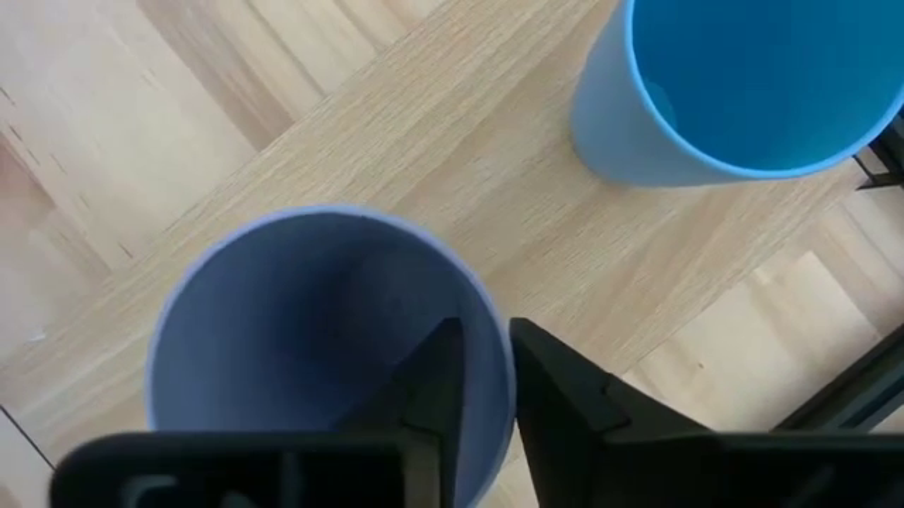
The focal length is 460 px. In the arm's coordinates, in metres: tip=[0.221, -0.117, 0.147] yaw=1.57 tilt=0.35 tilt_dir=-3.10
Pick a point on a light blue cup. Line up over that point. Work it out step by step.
Light blue cup: pixel (739, 89)
Where the gripper would land: (475, 293)
Offset right in the picture ≈ 0.101 m
Offset up in the picture ≈ 0.084 m
Picture right, in the arm's axes = (cos(yaw), sin(yaw)) = (cos(1.57), sin(1.57)) = (0.001, 1.000)
Picture up, in the arm's axes = (-sin(yaw), cos(yaw)) = (-1.000, 0.001)
Move = offset right × picture right + offset up × picture up = 0.101 × (0.001, 1.000) + 0.084 × (-1.000, 0.001) = (-0.084, 0.101) m
Goal = tip + move = (0.221, -0.117) + (-0.084, 0.101) = (0.137, -0.016) m
Length of the move = √((-0.084)² + 0.101²) = 0.131 m
Already lined up (within 0.02 m)? 0.131 ≥ 0.02, so no
